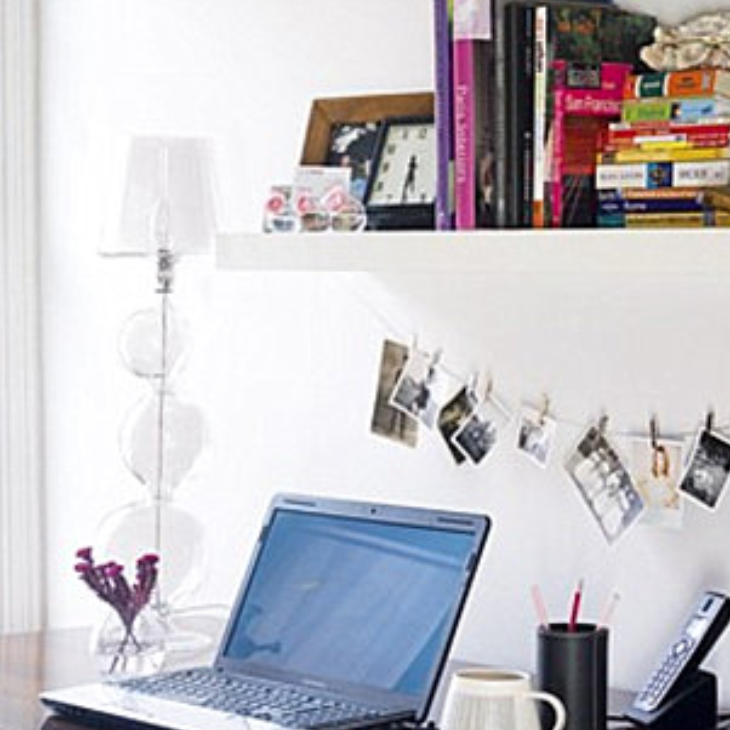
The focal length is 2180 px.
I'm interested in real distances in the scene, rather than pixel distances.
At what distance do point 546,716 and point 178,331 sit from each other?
96 cm

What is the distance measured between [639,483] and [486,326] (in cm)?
33

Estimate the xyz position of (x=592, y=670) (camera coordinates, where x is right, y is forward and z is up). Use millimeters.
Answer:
(250, 2378, -335)

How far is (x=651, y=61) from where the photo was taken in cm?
246

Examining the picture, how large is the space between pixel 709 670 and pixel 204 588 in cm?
102

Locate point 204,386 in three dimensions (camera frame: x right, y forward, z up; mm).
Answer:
(-250, 3407, -34)

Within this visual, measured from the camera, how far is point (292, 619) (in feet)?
8.77

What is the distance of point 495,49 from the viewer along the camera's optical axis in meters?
2.52

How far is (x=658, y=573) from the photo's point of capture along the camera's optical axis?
2690 mm

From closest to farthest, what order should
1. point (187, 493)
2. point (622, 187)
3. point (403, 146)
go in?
point (622, 187) → point (403, 146) → point (187, 493)

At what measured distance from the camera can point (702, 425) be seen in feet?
8.61

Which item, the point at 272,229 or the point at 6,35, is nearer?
the point at 272,229

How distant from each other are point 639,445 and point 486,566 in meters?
0.33

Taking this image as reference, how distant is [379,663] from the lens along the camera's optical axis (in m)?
2.53

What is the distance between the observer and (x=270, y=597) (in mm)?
2718

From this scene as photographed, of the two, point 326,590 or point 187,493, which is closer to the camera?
point 326,590

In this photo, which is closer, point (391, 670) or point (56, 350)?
point (391, 670)

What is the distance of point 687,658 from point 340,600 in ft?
1.45

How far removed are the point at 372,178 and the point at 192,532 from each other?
57cm

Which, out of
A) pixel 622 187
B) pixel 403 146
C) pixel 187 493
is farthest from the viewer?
pixel 187 493

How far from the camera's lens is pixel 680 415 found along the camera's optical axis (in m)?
2.65

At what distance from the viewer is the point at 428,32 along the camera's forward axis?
300 centimetres

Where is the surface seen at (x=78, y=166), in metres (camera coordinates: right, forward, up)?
(-0.48, 3.64, 0.33)
